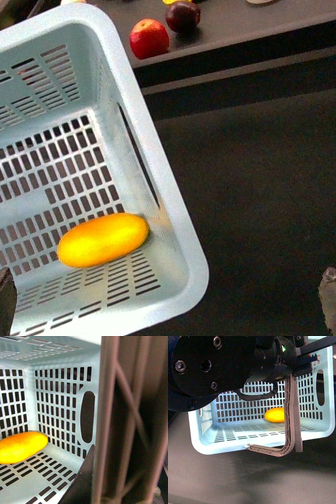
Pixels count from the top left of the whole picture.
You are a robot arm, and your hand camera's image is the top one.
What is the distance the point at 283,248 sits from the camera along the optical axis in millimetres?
519

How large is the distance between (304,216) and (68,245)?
0.329 meters

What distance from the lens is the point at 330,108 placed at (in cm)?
66.0

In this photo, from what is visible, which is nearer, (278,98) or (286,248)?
(286,248)

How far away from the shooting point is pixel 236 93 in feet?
2.331

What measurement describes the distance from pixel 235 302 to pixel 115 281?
172 mm

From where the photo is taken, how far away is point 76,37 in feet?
1.114

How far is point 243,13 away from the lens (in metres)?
0.935

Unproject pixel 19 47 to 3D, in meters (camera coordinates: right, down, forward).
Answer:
(-0.128, -0.104, 0.317)

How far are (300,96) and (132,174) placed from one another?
0.403 m

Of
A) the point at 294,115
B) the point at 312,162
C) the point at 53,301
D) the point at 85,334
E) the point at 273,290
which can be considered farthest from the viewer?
the point at 294,115

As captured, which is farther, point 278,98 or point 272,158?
point 278,98

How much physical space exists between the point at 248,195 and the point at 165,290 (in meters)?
0.290

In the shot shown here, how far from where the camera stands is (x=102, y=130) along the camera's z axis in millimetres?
485

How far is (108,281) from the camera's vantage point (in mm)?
412

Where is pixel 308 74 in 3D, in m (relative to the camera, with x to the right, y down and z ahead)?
(0.236, -0.157, 0.672)

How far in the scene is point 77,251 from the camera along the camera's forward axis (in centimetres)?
44.4

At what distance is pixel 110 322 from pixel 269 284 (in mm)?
253

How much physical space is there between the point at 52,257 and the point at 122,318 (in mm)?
217

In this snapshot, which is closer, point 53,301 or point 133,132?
point 133,132

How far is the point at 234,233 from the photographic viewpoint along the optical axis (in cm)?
55.5

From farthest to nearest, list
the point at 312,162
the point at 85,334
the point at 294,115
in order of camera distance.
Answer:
the point at 294,115 > the point at 312,162 > the point at 85,334

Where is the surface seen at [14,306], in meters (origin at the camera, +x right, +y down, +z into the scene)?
(-0.041, 0.037, 0.094)
